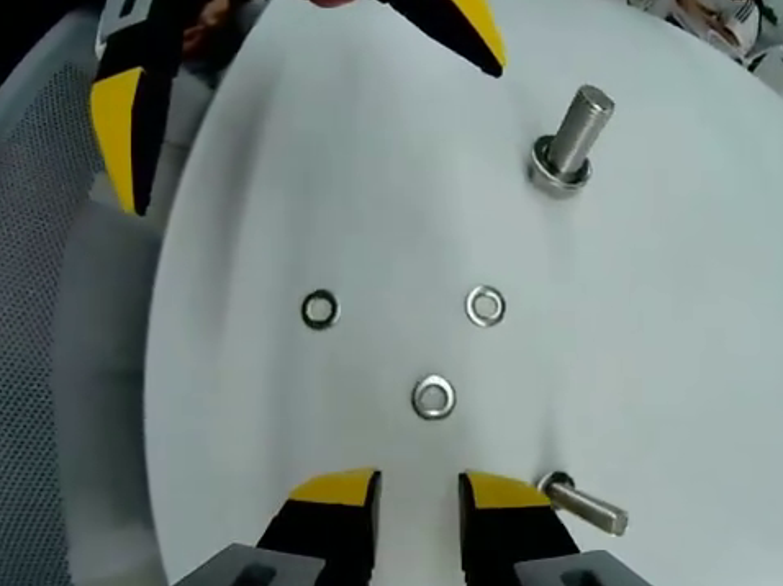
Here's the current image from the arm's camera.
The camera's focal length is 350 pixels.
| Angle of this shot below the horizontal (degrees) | 71 |
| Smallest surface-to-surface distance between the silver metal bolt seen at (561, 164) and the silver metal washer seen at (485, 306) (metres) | 0.064 |
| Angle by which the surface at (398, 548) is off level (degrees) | 0 |
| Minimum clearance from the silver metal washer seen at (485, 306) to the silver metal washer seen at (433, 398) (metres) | 0.030 |
